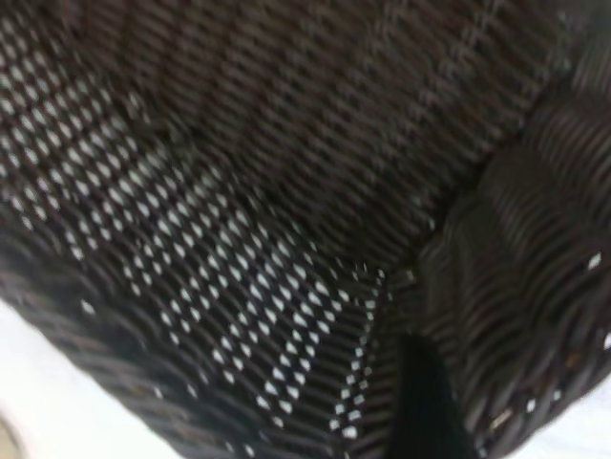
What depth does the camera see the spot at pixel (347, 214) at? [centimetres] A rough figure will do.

23 centimetres

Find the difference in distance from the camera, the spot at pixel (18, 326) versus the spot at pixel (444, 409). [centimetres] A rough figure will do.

25 centimetres

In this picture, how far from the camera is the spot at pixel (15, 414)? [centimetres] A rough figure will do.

38 centimetres

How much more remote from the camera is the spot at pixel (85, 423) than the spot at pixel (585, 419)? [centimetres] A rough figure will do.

12 centimetres

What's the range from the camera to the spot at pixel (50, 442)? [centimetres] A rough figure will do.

37 centimetres

